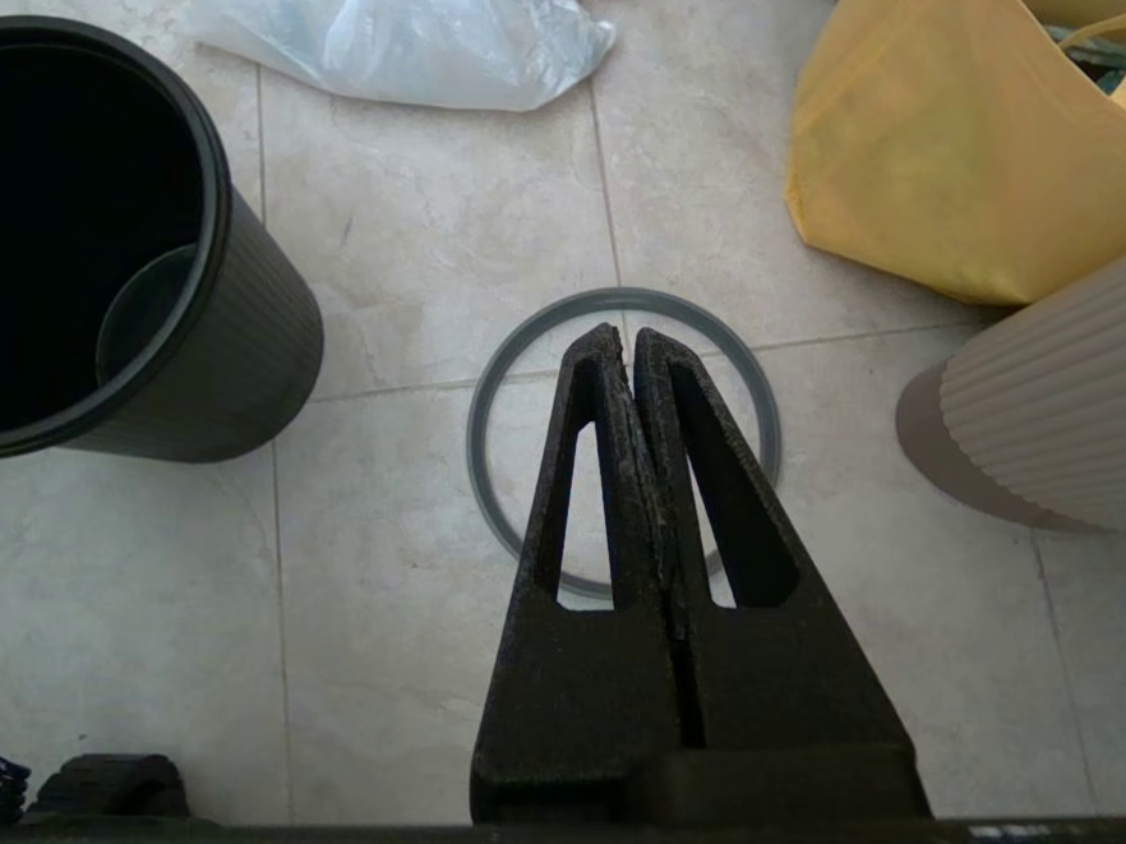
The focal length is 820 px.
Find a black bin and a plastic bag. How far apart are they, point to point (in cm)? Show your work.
Black bin: pixel (32, 290), depth ≈ 62.3 cm
Plastic bag: pixel (395, 12), depth ≈ 66.9 cm
Offset in the image plane ≈ 35.7 cm
Depth offset = 66.9 - 62.3 = 4.6 cm
Straight-line distance = √(offset in the image plane² + depth offset²) = √(35.7² + 4.6²) = 36.0 cm
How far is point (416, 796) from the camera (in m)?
0.621
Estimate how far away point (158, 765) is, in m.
0.596
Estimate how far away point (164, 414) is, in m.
0.487
